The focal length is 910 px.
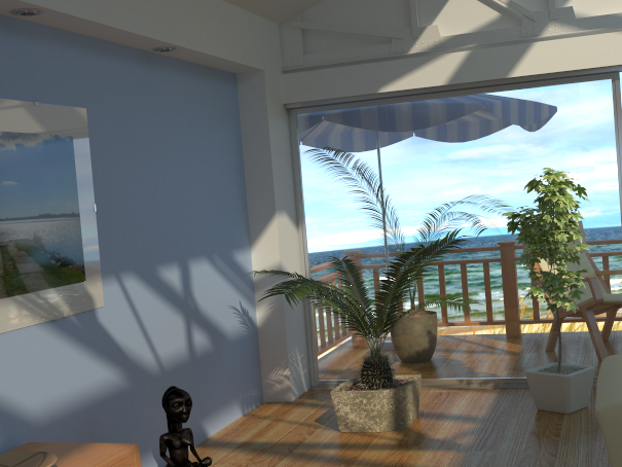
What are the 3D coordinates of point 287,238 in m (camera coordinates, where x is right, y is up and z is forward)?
(-0.16, -0.03, 6.19)

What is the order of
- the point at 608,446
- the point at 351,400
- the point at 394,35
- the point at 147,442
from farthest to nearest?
1. the point at 394,35
2. the point at 351,400
3. the point at 147,442
4. the point at 608,446

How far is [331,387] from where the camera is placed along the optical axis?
21.0ft

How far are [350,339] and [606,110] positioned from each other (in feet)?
7.48

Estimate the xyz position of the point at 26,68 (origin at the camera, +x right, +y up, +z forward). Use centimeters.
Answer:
(-121, 70, 388)

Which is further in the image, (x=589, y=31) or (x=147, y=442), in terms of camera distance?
(x=589, y=31)

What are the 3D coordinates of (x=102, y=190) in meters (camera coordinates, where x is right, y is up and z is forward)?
(-1.00, 0.21, 4.39)

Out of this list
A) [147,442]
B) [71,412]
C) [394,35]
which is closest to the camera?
[71,412]

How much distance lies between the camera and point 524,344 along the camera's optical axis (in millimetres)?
5975

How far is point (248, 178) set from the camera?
6.07 meters

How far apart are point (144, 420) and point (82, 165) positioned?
134 cm

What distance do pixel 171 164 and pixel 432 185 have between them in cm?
189

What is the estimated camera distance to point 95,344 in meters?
4.25

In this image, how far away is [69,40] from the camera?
4.21m

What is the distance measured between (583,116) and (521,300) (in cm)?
125

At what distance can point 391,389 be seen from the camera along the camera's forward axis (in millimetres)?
5102

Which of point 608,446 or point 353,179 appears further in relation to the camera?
point 353,179

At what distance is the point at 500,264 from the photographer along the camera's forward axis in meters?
5.99

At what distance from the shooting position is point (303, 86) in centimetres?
622

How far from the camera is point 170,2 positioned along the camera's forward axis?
15.6ft

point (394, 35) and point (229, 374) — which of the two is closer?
point (229, 374)

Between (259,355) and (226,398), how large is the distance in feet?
1.96

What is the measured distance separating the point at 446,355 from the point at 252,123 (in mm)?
2026
